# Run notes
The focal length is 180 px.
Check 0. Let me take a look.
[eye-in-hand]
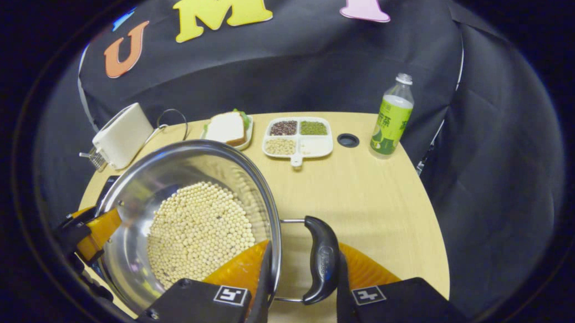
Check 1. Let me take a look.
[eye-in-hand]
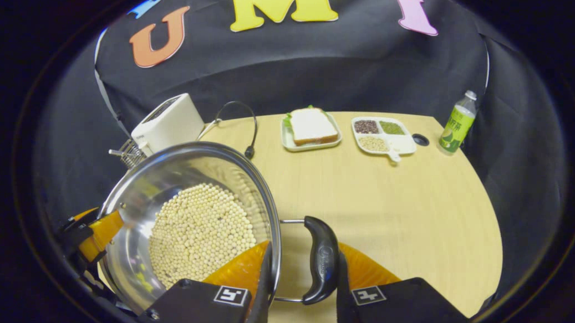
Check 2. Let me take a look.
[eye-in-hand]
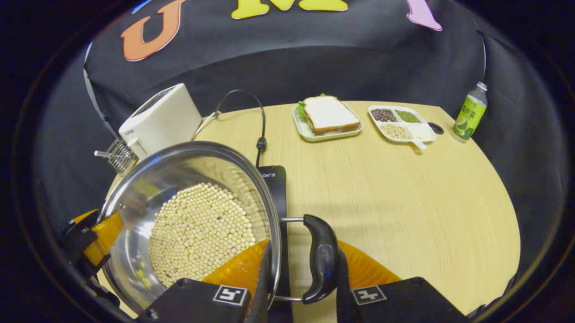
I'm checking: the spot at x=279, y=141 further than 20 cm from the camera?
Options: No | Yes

Yes

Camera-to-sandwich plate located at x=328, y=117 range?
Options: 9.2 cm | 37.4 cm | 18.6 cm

37.4 cm

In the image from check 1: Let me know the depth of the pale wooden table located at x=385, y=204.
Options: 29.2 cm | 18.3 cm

29.2 cm

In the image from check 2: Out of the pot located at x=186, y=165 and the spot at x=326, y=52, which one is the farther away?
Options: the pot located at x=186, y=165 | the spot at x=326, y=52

the spot at x=326, y=52

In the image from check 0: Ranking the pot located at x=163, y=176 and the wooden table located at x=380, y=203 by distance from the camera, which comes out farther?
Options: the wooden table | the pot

the wooden table

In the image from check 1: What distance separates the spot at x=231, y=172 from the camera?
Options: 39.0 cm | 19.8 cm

19.8 cm

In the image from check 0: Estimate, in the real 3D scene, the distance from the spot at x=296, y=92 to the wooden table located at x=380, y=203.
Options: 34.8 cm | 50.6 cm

50.6 cm

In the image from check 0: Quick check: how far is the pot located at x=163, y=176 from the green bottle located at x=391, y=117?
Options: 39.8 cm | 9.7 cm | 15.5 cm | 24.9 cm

39.8 cm

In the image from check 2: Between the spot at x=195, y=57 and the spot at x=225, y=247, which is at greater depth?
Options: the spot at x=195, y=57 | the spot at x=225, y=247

the spot at x=195, y=57

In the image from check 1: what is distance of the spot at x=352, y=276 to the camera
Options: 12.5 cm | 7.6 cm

7.6 cm

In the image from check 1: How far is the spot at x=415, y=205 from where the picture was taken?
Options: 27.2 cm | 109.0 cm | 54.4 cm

27.2 cm

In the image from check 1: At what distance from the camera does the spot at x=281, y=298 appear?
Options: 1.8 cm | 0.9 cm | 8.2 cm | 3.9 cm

8.2 cm

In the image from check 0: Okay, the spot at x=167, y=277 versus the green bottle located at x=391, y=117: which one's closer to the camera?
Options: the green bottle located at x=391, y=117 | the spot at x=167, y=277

the spot at x=167, y=277

